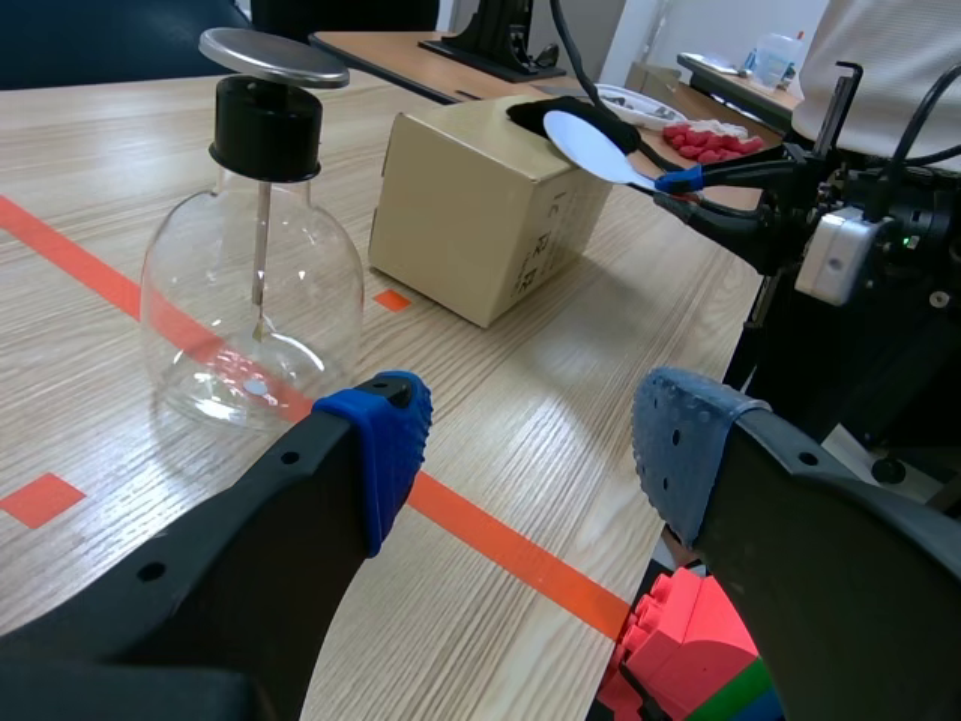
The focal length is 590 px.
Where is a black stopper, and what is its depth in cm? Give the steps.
Position in the image: (268, 120)
Endpoints: (216, 124), (319, 134)
Size in pixels = √((319 - 216)² + (134 - 124)²) = 103 px
Physical size ≈ 3.5 cm
Depth = focal length · physical size / size in pixels = 590 · 3.5 / 103 = 20.0 cm
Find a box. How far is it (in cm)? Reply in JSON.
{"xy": [485, 211], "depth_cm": 34.2}
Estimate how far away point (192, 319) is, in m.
0.229
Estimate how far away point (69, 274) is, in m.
0.322
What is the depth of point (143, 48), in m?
0.589
